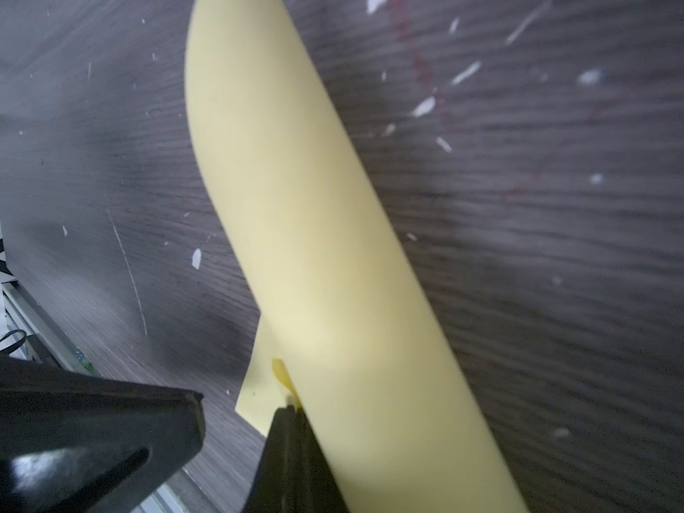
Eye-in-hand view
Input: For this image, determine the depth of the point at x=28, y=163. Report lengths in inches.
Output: 9.3 in
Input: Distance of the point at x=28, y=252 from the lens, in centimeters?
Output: 28.4 cm
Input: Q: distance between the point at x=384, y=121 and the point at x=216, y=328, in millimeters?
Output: 98 mm
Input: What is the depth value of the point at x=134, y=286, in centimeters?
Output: 15.0 cm
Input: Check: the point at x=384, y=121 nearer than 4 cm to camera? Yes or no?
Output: no
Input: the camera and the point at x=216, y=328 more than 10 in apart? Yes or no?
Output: no
